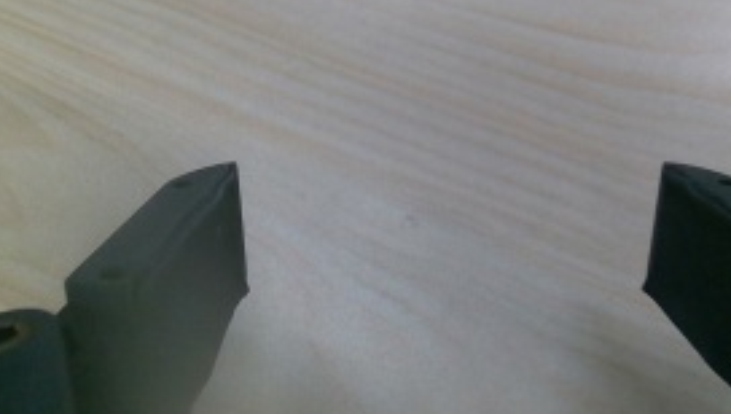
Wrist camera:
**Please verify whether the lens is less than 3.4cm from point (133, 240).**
No.

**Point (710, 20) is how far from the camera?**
16cm.

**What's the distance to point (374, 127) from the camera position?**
16cm.

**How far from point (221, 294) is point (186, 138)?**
9cm.

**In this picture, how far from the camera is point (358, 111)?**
16cm.

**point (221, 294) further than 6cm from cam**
Yes.

